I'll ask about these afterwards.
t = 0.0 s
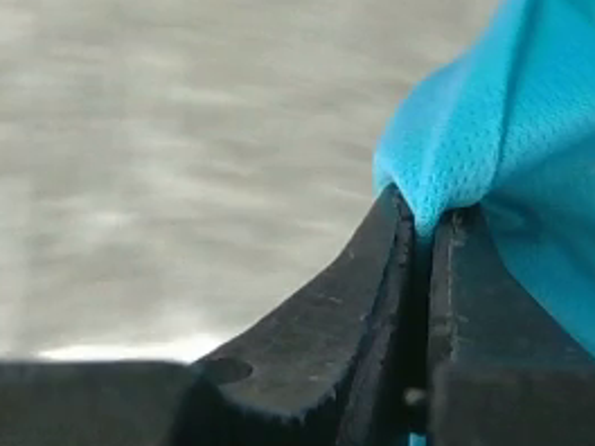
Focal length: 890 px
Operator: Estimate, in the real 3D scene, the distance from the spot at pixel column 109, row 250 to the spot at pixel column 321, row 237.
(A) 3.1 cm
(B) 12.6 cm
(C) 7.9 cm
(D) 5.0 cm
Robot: (B)
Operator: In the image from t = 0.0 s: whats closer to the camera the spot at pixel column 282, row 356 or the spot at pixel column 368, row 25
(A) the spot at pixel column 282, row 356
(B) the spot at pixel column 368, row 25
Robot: (A)
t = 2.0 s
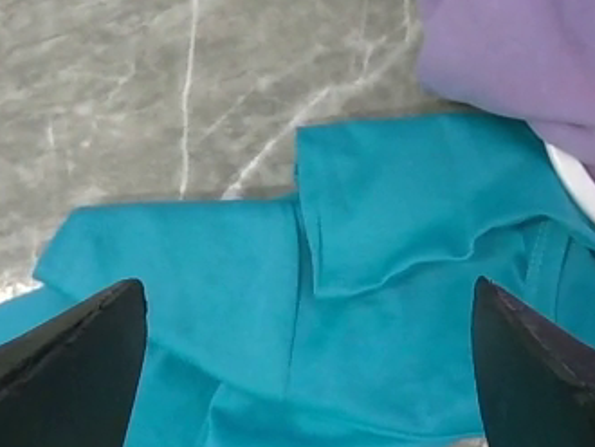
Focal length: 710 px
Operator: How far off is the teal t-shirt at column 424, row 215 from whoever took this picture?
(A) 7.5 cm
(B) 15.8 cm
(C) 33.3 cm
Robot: (C)
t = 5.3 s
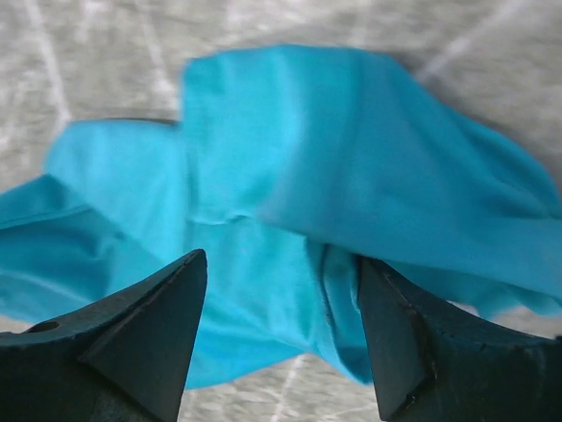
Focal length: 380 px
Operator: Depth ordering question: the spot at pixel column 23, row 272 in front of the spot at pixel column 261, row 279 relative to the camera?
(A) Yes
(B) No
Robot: (B)
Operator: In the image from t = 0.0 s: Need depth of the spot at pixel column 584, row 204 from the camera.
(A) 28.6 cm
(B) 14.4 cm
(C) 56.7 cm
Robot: (B)
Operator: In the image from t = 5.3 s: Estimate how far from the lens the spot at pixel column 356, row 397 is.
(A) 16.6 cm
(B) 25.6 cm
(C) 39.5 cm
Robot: (B)
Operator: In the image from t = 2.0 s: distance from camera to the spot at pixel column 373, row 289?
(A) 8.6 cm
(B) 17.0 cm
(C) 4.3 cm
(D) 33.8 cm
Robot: (D)
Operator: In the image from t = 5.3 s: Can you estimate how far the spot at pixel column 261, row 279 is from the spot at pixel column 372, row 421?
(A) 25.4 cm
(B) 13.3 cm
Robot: (B)
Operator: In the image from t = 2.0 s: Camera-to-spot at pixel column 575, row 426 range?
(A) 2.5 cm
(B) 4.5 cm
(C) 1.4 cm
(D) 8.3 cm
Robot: (D)
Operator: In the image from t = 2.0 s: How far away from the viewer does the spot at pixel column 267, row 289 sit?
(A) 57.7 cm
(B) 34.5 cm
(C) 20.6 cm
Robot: (B)
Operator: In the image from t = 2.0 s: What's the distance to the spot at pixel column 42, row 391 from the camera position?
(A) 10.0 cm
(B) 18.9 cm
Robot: (A)
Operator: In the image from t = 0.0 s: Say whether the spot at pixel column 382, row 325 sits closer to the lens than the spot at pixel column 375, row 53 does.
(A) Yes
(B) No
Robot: (A)
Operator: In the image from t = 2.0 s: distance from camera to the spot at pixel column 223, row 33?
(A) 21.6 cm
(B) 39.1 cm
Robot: (B)
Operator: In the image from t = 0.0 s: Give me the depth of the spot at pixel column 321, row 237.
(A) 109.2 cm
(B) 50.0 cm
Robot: (B)
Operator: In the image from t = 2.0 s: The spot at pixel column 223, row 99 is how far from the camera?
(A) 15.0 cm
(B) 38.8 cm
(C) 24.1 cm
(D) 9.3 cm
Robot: (B)
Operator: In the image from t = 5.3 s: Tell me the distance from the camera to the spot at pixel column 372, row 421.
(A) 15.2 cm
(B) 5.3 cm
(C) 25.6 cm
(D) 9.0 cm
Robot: (C)
